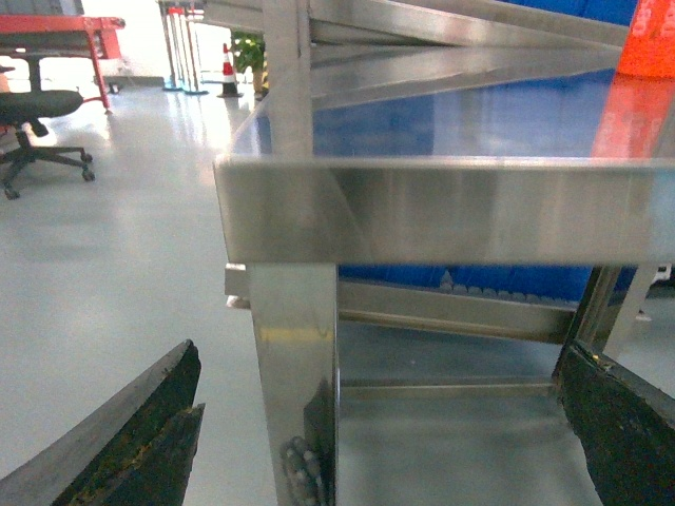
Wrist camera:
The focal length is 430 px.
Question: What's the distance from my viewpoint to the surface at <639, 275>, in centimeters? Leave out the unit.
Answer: 75.6

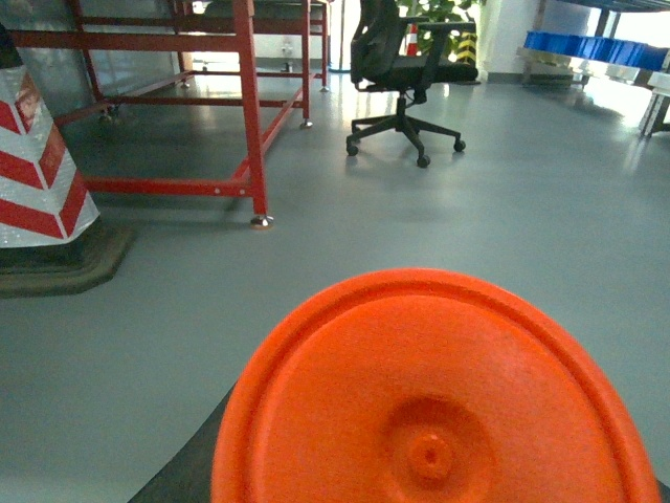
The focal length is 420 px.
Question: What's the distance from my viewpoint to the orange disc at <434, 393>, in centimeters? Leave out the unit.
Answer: 7.9

